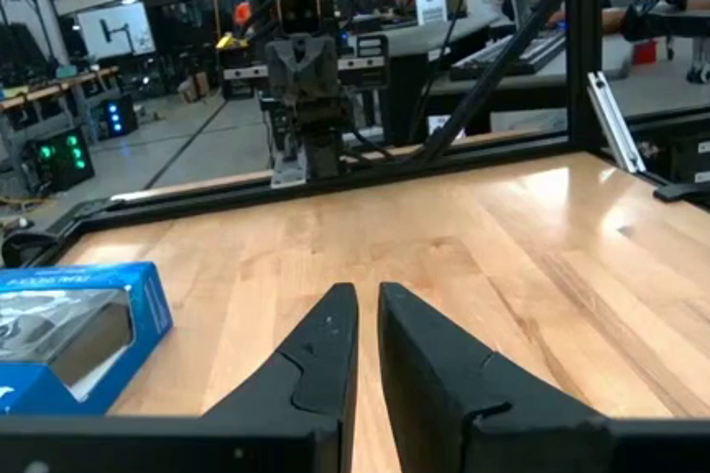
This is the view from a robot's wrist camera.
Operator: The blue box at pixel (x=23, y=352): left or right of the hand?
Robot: left
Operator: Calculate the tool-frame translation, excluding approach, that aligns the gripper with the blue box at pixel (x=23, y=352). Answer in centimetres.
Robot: left 21 centimetres; down 15 centimetres
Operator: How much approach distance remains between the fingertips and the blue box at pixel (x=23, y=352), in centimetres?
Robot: 20 centimetres
